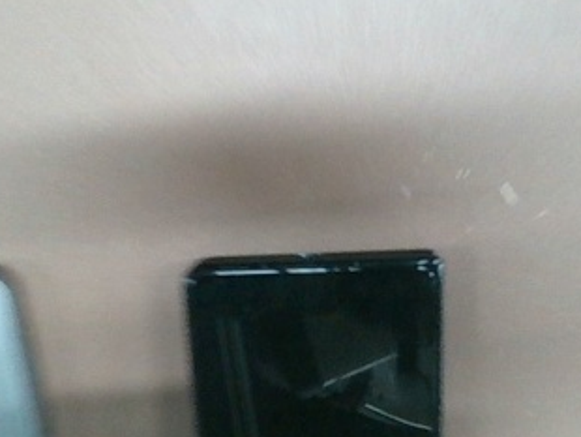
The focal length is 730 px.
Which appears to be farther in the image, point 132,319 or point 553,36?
point 132,319

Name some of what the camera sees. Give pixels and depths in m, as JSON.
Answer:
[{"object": "phone", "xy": [323, 436], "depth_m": 0.194}]

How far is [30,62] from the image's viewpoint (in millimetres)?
194

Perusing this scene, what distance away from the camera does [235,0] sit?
18.8 cm

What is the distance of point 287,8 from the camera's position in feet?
0.617

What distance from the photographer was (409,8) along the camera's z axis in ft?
0.612

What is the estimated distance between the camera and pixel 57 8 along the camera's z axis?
0.625 ft

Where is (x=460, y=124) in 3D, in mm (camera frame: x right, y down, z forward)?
(44, -24, 192)

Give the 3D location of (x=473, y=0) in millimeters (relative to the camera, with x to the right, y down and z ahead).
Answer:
(46, -54, 186)

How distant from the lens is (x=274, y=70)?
0.191 m

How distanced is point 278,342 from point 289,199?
0.039 metres

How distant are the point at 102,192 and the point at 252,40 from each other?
5.8cm

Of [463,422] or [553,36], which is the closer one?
[553,36]

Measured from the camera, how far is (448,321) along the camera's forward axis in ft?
0.663

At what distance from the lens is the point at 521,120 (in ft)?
0.626

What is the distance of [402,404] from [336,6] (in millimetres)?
105

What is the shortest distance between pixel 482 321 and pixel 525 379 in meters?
0.022
